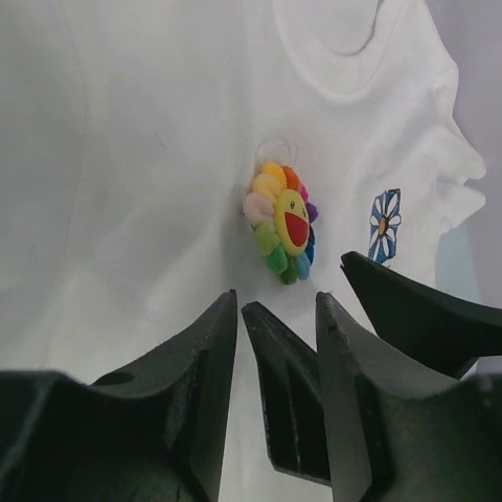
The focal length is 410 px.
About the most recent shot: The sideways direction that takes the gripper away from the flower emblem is left.
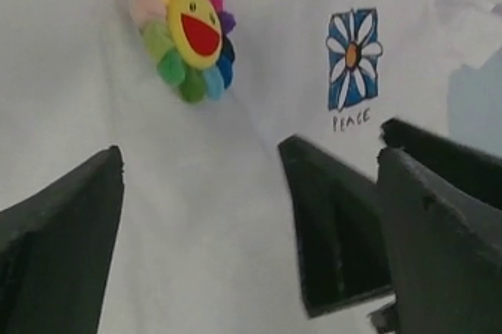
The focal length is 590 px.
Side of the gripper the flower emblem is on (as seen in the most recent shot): right
